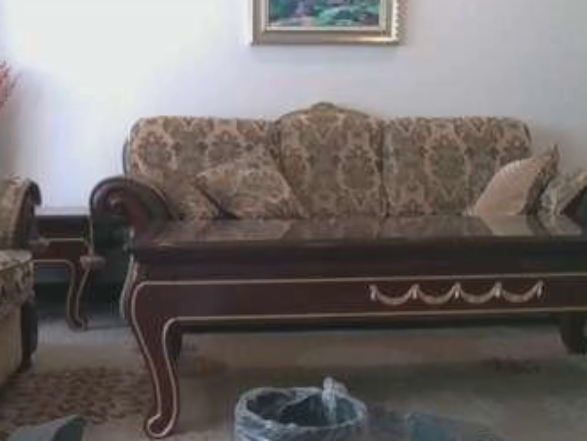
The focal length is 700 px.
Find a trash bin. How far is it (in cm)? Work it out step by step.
Pixel: (301, 434)
Opposite edges: (233, 436), (366, 431)
Size in the image = √((366 − 233)² + (436 − 431)²) = 133 px
Real size ≈ 22.3 cm
Distance = focal length × real size ÷ size in the image = 700 × 22.3 ÷ 133 = 117.4 cm
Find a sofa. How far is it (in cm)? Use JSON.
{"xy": [333, 169], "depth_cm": 349.1}
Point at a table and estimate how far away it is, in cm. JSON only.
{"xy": [442, 292], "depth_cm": 179.0}
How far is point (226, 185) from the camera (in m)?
3.238
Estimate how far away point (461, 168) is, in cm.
347.8
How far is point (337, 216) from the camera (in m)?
3.415
